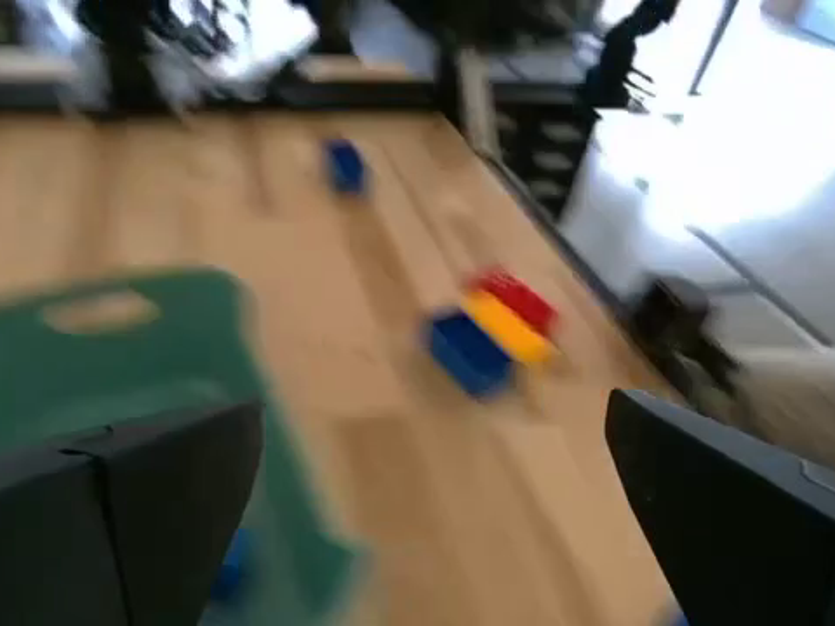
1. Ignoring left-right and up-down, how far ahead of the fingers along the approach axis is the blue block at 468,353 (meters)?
0.244 m
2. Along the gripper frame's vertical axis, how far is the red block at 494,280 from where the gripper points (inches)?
down by 2.4 in
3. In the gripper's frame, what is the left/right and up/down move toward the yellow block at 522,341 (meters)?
right by 0.082 m and down by 0.088 m
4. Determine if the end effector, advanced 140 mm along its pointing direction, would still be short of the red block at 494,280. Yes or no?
yes
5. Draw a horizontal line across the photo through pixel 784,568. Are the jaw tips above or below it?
above
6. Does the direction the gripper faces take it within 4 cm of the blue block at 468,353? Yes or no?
no
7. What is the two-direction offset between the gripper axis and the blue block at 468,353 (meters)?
right by 0.045 m and down by 0.093 m
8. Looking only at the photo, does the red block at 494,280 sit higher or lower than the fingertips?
higher
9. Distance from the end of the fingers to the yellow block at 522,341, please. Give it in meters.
0.279 m
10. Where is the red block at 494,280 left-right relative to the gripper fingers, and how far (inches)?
right by 2.8 in
